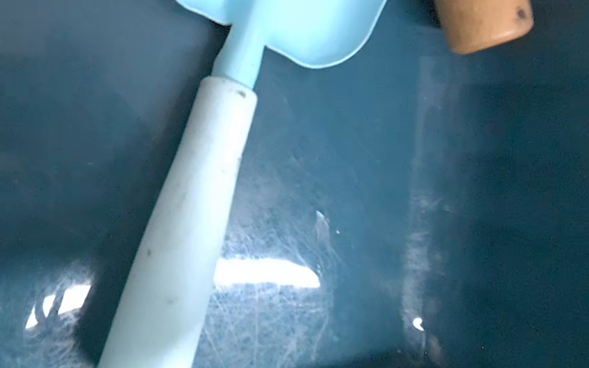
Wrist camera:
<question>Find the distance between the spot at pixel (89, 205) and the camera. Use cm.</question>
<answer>~12.9 cm.</answer>
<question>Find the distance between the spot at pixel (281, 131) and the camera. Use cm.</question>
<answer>~15.4 cm.</answer>
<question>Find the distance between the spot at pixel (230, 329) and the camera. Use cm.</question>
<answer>~16.2 cm.</answer>
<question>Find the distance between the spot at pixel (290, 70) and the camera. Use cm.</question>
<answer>~15.0 cm.</answer>
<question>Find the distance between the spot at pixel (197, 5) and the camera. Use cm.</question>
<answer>~12.8 cm.</answer>
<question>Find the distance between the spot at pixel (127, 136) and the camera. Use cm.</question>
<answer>~13.0 cm.</answer>
